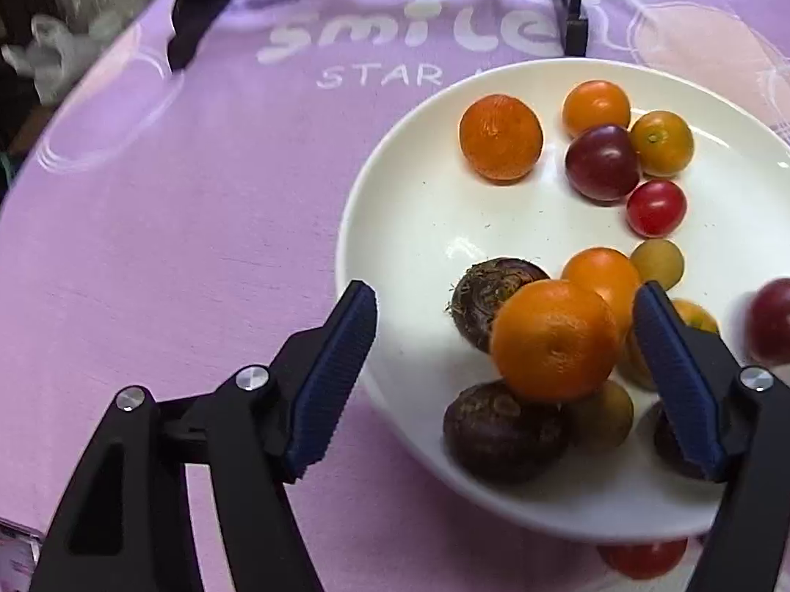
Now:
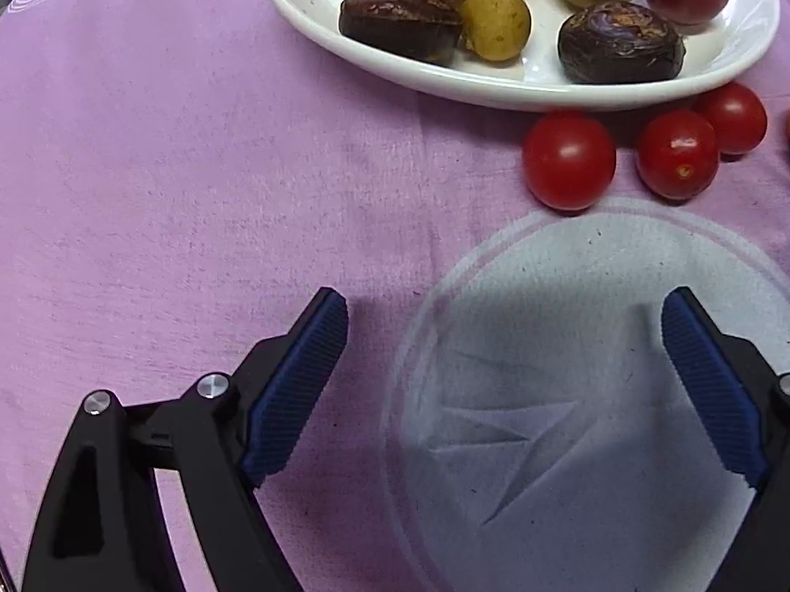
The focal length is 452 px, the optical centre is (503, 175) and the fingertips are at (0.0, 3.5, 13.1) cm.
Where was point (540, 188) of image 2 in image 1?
[621, 567]
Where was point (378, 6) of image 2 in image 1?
[491, 445]
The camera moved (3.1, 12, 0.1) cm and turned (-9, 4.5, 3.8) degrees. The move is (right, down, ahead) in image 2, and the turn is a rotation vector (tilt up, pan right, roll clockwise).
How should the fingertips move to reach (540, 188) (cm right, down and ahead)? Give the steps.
In image 1: (621, 567)
Lens distortion: too large to triangulate
Depth ≈ 13.6 cm
Right of the camera = (x - centre x) × depth / focal length = (540 - 503) × 13.6 / 452 = 1.1 cm
Down from the camera = (y - centre y) × depth / focal length = (188 - 175) × 13.6 / 452 = 0.4 cm
From the fingertips = (right, down, depth) - fingertips = (1.1, 0.4, 13.6) - (0.0, 3.5, 13.1) = (1.1, -3.1, 0.5) cm
Between the fingers? no
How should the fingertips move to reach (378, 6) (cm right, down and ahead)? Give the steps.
In image 1: (491, 445)
Lens distortion: too large to triangulate
Depth ≈ 13.6 cm
Right of the camera ≈ -4.1 cm
Down from the camera ≈ -5.5 cm
From the fingertips = (right, down, depth) - fingertips = (-4.1, -5.5, 13.6) - (0.0, 3.5, 13.1) = (-4.1, -9.0, 0.5) cm
Between the fingers? no
